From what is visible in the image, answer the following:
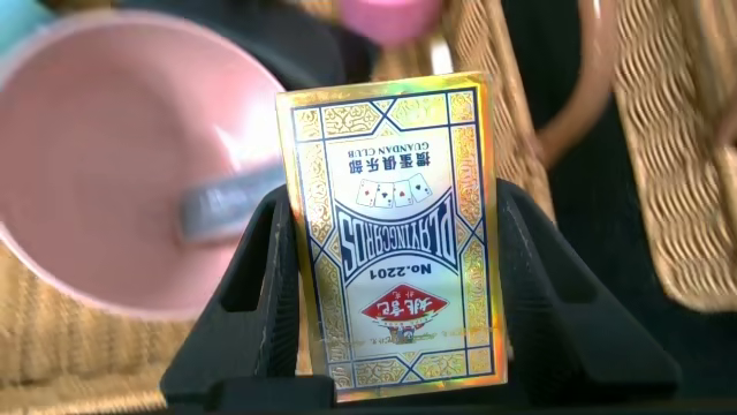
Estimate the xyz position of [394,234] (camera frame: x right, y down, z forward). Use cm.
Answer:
(0.9, 0.8, 10.3)

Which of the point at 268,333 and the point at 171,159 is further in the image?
the point at 171,159

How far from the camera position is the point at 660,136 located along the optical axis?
0.767 ft

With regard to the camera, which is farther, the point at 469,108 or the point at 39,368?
the point at 39,368

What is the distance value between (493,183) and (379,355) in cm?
5.9

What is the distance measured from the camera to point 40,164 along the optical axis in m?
0.18

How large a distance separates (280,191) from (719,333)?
29.7 centimetres

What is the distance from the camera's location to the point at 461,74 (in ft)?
0.33

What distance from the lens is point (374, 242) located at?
10.4cm

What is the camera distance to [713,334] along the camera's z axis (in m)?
0.24

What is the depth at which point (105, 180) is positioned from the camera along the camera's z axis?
0.20 metres

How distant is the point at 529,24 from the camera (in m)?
0.28

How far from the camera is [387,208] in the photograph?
102 mm

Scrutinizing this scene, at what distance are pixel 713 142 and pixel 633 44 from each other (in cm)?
8.6

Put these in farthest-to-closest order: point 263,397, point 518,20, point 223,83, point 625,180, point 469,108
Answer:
point 518,20 → point 625,180 → point 223,83 → point 469,108 → point 263,397

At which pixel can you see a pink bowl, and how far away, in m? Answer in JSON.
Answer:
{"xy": [104, 173], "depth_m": 0.205}

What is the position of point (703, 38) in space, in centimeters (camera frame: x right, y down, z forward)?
(19.3, -9.5, 20.8)

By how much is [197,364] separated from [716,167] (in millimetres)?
266
